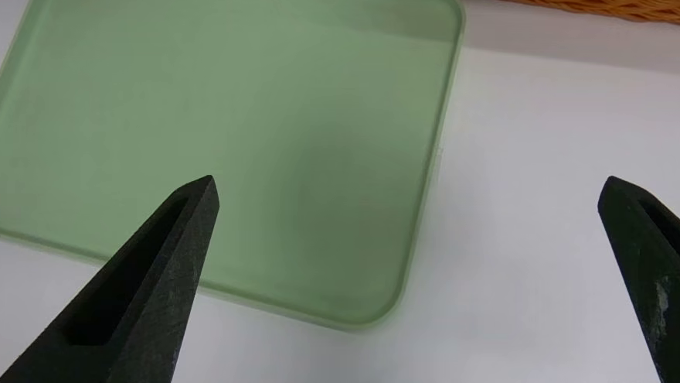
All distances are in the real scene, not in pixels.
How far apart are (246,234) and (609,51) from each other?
303mm

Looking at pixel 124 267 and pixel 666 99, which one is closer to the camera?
pixel 124 267

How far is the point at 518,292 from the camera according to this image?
0.329m

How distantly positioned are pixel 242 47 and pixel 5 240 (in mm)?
249

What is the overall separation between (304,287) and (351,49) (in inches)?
7.56

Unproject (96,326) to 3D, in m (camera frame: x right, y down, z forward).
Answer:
(-0.039, 0.022, 0.081)

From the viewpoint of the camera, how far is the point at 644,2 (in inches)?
13.48

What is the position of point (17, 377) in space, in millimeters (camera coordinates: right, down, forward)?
(-43, 25, 67)

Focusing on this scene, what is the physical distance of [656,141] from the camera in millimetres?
342

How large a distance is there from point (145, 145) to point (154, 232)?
1.127 feet

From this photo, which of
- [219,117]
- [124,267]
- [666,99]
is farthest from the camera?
[219,117]

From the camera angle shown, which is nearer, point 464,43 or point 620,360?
point 620,360

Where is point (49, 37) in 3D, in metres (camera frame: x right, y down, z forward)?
(-0.261, -0.138, 0.468)

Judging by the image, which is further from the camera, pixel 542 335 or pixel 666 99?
pixel 666 99

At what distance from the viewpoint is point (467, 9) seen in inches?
15.75

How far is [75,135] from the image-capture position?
1.418 ft

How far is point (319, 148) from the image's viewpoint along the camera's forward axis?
387 millimetres

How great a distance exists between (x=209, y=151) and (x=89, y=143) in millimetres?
108

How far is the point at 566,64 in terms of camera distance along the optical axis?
0.371 meters

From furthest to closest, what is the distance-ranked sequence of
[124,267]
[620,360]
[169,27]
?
[169,27], [620,360], [124,267]

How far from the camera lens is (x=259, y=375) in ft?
1.135

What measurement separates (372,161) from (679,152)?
0.215m

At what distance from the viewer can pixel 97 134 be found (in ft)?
1.405
